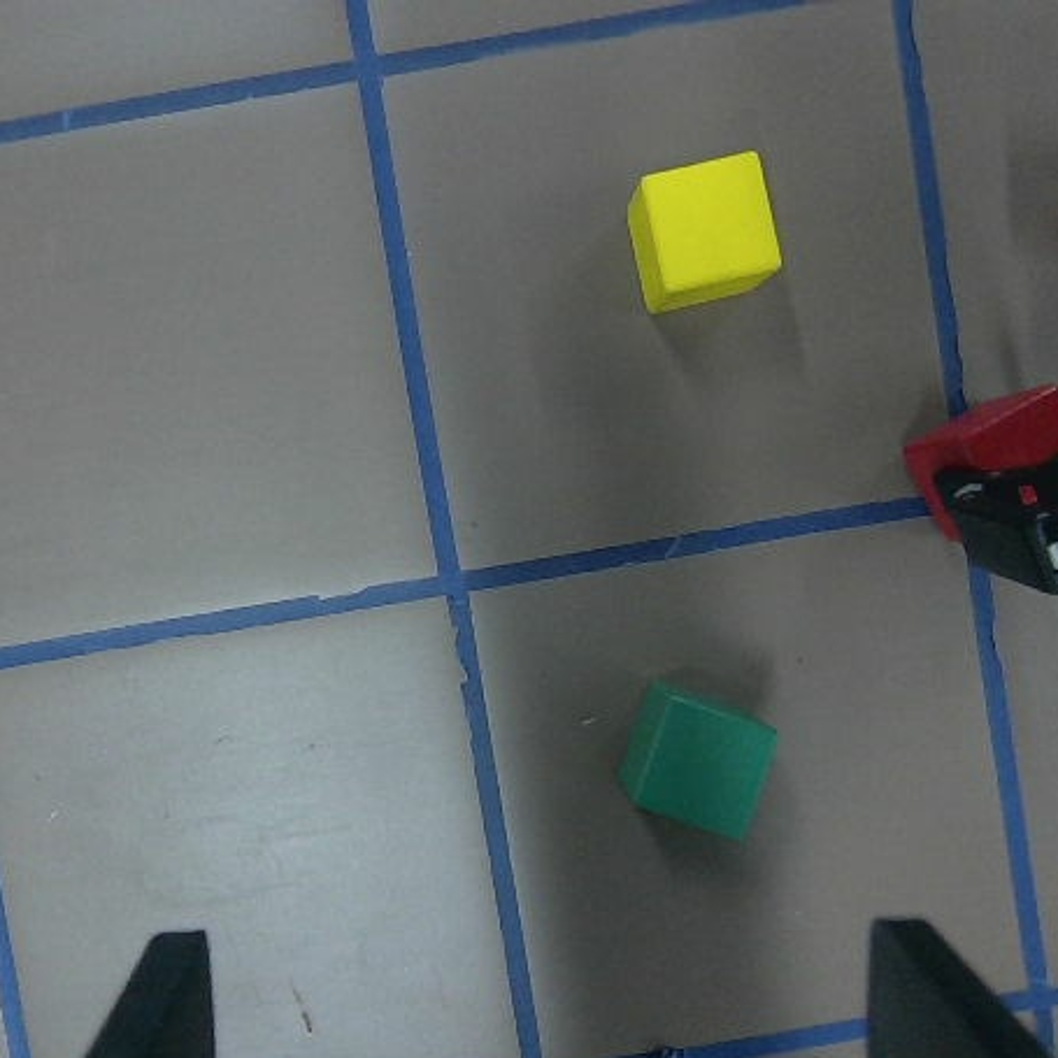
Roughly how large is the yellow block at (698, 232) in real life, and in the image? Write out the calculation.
Actual size ≈ 5.7 cm
Opposite edges: (635, 248), (770, 216)
Size in the image = √((770 - 635)² + (248 - 216)²) = 139 px
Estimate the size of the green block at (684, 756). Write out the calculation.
Actual size ≈ 5.6 cm
Opposite edges: (633, 739), (760, 783)
Size in the image = √((760 - 633)² + (783 - 739)²) = 134 px
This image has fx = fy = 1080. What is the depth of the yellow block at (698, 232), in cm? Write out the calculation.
Distance from the camera = focal length × actual size / size in the image = 1080 × 5.7 / 139 = 44.3 cm
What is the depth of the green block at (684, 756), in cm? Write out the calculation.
Distance from the camera = focal length × actual size / size in the image = 1080 × 5.6 / 134 = 45.1 cm
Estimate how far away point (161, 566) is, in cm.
50.2
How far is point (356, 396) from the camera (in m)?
0.497
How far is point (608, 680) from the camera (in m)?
0.502
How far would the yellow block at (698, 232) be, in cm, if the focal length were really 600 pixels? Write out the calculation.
Distance from the camera = focal length × actual size / size in the image = 600 × 5.7 / 139 = 24.6 cm
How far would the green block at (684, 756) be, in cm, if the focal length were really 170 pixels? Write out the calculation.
Distance from the camera = focal length × actual size / size in the image = 170 × 5.6 / 134 = 7.1 cm
